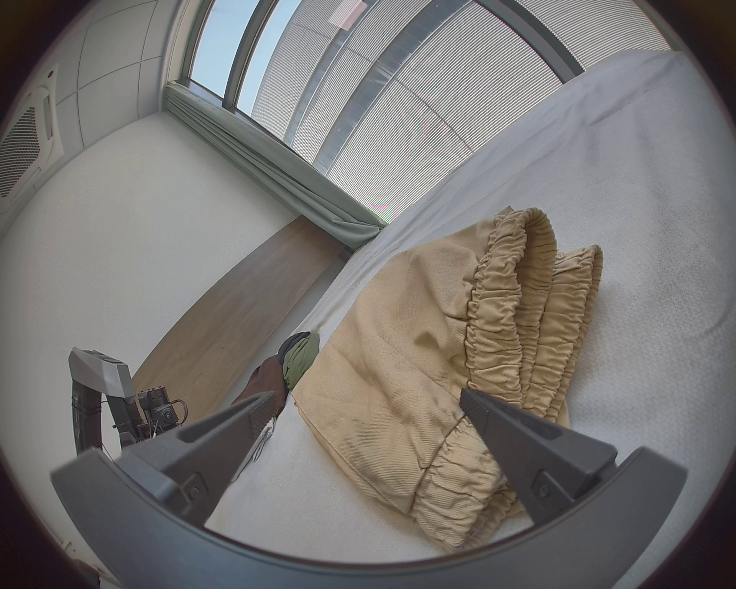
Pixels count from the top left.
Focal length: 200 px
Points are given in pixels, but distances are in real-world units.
distance the spot at pixel [289, 206] to the spot at pixel [232, 233] - 42.7 centimetres
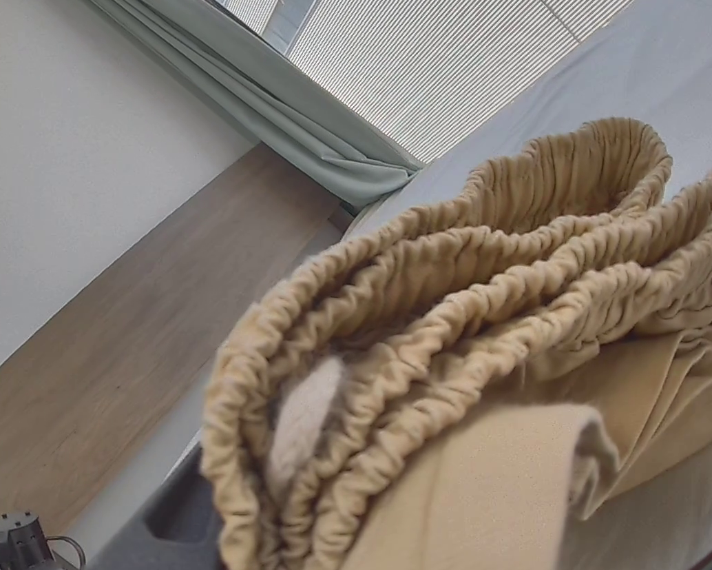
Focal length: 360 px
distance the spot at pixel [163, 304] to the spot at pixel [287, 243] - 45.6 centimetres
